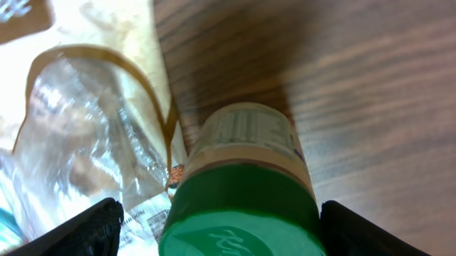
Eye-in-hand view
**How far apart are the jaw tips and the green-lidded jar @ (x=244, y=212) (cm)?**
2.6

